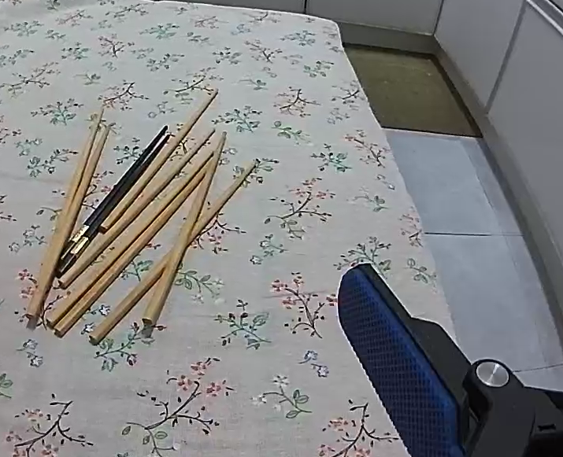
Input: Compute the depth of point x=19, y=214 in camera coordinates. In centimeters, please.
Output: About 38.4 centimeters
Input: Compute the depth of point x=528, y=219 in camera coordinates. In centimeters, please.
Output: About 92.2 centimeters
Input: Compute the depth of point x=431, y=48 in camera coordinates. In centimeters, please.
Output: About 134.1 centimeters
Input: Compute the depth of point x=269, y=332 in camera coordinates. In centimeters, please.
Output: About 35.8 centimeters
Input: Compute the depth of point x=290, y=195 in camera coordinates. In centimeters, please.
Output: About 45.8 centimeters
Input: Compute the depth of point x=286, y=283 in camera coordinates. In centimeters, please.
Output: About 39.0 centimeters
